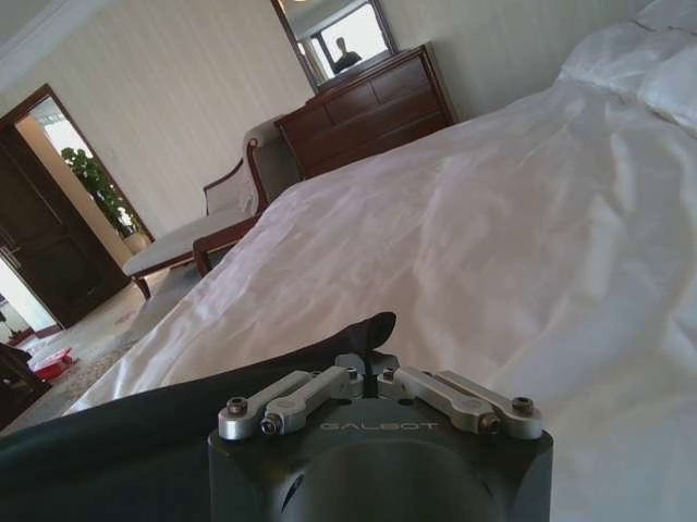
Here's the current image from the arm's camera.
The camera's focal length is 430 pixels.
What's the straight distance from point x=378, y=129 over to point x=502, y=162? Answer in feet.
7.4 feet
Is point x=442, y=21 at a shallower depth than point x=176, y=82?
Yes
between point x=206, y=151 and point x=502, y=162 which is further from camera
Point x=206, y=151
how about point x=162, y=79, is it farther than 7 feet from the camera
Yes
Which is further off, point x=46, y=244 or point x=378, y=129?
Point x=46, y=244
